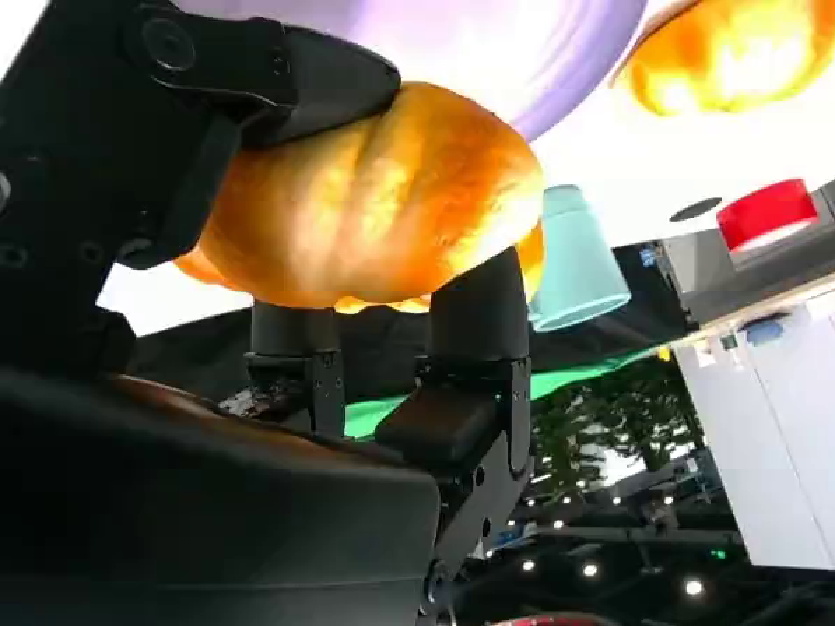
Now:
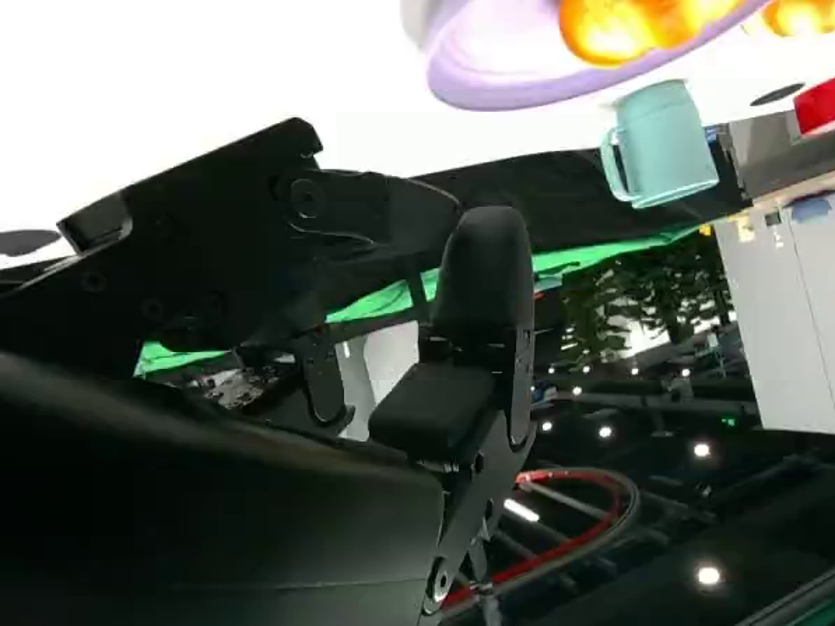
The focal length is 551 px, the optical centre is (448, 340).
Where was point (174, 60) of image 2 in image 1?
out of view
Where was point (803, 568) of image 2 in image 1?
out of view
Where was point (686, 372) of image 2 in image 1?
[668, 500]
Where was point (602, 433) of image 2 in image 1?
[586, 572]
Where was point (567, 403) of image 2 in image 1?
[548, 538]
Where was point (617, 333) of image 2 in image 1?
[591, 462]
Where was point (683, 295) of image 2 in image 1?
[654, 421]
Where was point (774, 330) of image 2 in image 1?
[748, 455]
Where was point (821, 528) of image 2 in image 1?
out of view
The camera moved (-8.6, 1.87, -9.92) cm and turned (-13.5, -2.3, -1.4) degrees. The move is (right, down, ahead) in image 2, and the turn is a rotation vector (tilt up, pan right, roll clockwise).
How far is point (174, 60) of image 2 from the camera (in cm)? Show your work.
Match in image 1: out of view, so can't triangulate
Estimated depth ≈ 24.6 cm
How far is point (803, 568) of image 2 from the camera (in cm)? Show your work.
Match in image 1: out of view, so can't triangulate
Estimated depth ≈ 311.4 cm
